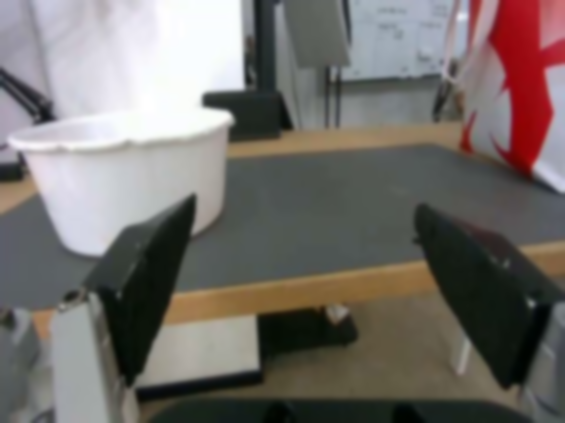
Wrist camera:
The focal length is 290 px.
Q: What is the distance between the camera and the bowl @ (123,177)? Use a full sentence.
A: The bowl @ (123,177) lies at roughly 0.3 meters from the camera.
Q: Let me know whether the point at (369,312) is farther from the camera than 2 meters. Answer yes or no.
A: No.
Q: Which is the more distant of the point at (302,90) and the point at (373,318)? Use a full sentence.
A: Between the point at (373,318) and the point at (302,90), the one that lies farther from the camera is the point at (302,90).
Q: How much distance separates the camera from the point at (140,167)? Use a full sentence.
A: The point at (140,167) has a depth from the camera of 0.3 meters.
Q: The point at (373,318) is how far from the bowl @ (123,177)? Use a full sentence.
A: The actual distance between the bowl @ (123,177) and the point at (373,318) is close to 1.4 meters.
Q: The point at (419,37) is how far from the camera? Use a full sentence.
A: Seen from the camera, the point at (419,37) lies at a depth of 2.9 meters.
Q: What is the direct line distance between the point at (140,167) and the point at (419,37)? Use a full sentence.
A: The distance of the point at (140,167) from the point at (419,37) is about 3.4 meters.
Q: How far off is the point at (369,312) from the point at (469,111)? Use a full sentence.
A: distance from the point at (469,111) to the point at (369,312) is roughly 1.1 meters
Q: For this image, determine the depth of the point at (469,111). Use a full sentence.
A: In this image, the depth of the point at (469,111) is roughly 0.6 meters.
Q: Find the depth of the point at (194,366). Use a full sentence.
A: The scene depth at the point at (194,366) is 1.1 meters.
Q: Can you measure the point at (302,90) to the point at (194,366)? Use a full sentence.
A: Going straight from the point at (302,90) to the point at (194,366) covers 2.5 meters.
